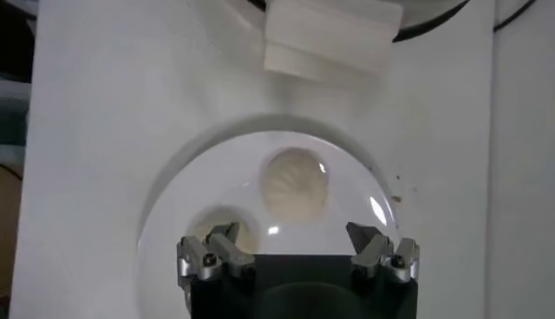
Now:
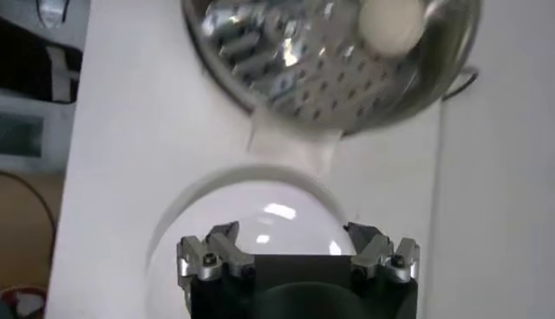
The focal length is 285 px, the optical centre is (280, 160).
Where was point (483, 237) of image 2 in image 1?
out of view
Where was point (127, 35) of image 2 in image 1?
out of view
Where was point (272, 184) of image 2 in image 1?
[290, 137]
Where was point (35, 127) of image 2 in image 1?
[18, 114]
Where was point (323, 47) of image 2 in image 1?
out of view
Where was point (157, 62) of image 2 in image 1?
out of view
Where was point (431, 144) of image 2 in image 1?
[480, 86]
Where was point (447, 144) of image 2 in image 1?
[501, 85]
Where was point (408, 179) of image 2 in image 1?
[455, 130]
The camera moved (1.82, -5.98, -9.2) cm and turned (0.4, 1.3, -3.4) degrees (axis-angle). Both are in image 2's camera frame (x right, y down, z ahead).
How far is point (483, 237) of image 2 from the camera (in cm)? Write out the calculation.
Match in image 1: out of view, so can't triangulate
Estimated depth ~ 48.6 cm
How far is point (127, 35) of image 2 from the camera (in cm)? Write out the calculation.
Match in image 1: out of view, so can't triangulate
Estimated depth ~ 40.8 cm
